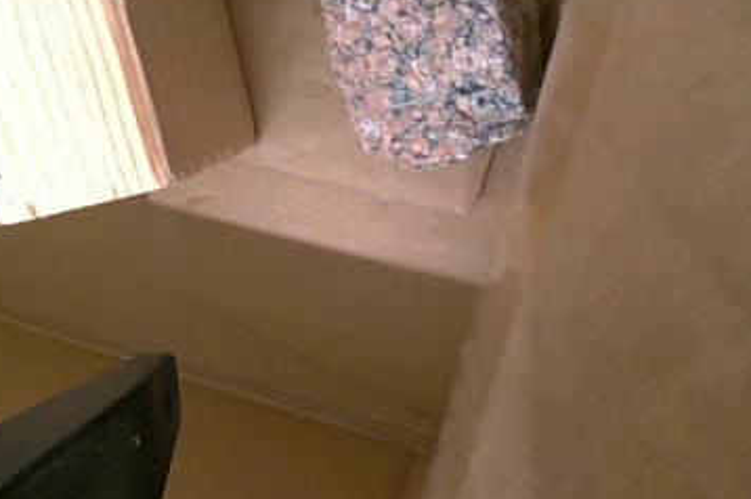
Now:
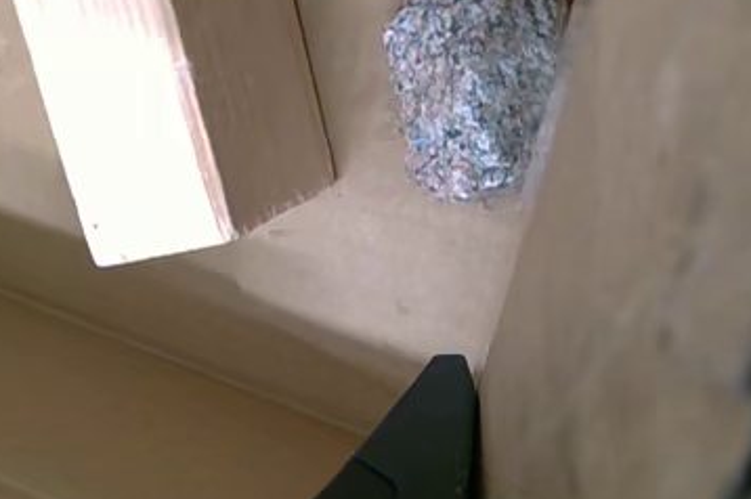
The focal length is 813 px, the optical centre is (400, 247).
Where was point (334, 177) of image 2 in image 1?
[255, 137]
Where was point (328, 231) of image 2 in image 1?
[249, 195]
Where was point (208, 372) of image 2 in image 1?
[111, 359]
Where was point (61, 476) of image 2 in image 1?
out of view
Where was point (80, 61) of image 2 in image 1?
out of view
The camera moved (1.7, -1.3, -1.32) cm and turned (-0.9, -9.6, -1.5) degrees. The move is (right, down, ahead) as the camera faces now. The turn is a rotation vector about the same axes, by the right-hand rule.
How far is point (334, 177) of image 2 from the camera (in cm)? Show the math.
Match in image 1: (255, 137)
Lens distortion: small
Corrected for the turn = (255, 137) rotated by (0.9, 9.6, 1.5) degrees = (396, 124)
Disparity in x = 396 − 334 = 62 px
Pixels from centre = 396 − 400 = -4 px
Depth = (focal length × move right − pixels from centre × move ahead) / disparity = (813 × 1.7 − (-4) × (-1.32)) / 62 = (1382.1 − 5.28) / 62 = 1376.82 / 62 = 22.2 cm
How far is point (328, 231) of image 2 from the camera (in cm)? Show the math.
Match in image 1: (249, 195)
Lens distortion: small
Corrected for the turn = (249, 195) rotated by (0.9, 9.6, 1.5) degrees = (388, 181)
Disparity in x = 388 − 328 = 60 px
Pixels from centre = 388 − 400 = -12 px
Depth = (focal length × move right − pixels from centre × move ahead) / disparity = (813 × 1.7 − (-12) × (-1.32)) / 60 = (1382.1 − 15.84) / 60 = 1366.26 / 60 = 22.8 cm
